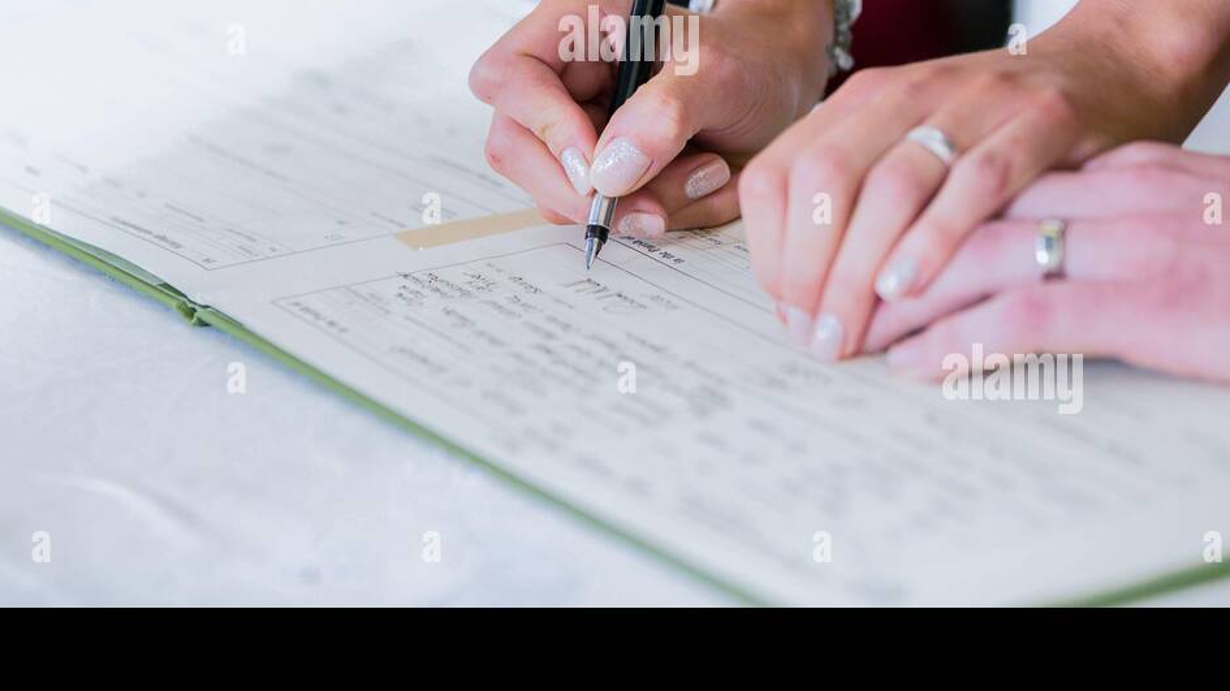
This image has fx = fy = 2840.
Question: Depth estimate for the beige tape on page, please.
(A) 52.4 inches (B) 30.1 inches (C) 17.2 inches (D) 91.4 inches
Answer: (B) 30.1 inches

